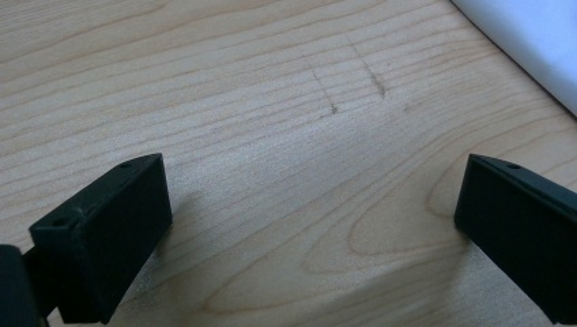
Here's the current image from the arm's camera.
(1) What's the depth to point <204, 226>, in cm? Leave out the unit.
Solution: 9.5
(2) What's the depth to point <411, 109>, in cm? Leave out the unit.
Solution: 11.3
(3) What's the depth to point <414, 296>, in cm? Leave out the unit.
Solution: 8.6
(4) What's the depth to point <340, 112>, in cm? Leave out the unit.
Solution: 11.2
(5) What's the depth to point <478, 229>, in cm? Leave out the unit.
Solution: 7.6
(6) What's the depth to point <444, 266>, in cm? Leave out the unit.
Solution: 8.9
